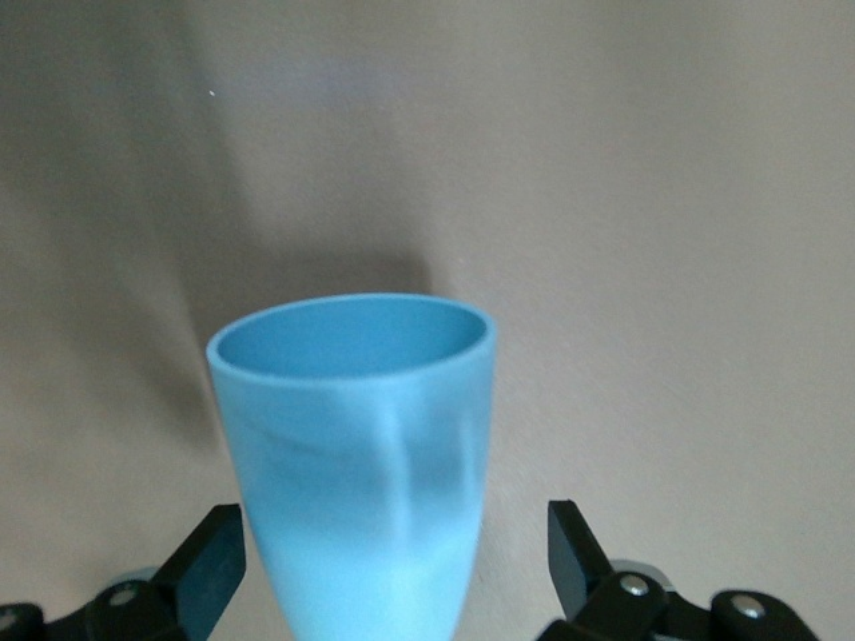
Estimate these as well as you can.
The gripper needs to line up with the cup at (354, 441); what side-to-side move does that take in inches?
Answer:
left: 0.3in
In the robot's wrist image, does the tool tip move up or down to aim at the cup at (354, 441)?
a) down
b) up
Answer:
b) up
